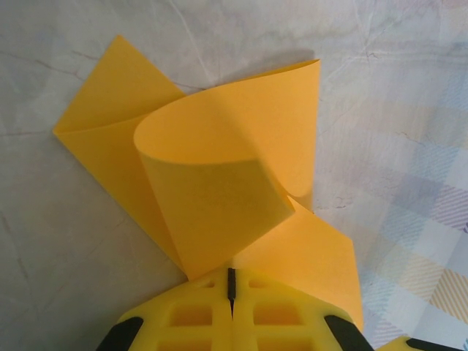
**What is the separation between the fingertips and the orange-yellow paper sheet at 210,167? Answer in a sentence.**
The separation between the fingertips and the orange-yellow paper sheet at 210,167 measures 45 mm.

